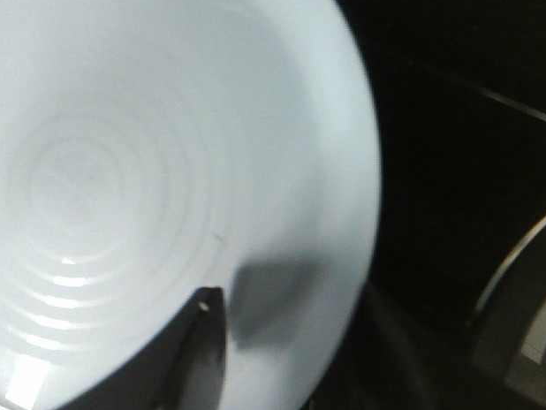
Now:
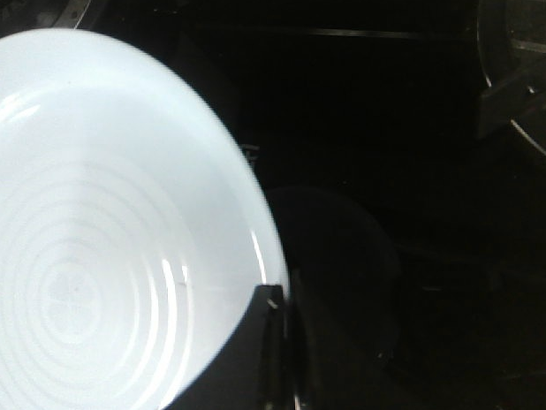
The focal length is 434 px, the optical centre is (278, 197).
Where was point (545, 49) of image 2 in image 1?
out of view
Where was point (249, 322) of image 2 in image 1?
on the gripper
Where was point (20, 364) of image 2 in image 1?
out of view
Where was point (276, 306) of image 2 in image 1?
on the gripper
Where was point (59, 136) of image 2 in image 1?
out of view
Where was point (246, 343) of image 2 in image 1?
on the gripper
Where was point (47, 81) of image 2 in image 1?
out of view
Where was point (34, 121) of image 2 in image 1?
out of view
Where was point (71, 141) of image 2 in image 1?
out of view
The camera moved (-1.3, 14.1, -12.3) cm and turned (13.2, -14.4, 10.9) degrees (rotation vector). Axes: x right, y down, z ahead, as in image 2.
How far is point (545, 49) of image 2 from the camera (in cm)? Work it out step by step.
Same point in image 1: out of view, so can't triangulate
Estimated depth ≈ 20.0 cm
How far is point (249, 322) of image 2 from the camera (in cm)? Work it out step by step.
Same point in image 1: it moves with the camera, so can't triangulate
Estimated depth ≈ 9.1 cm
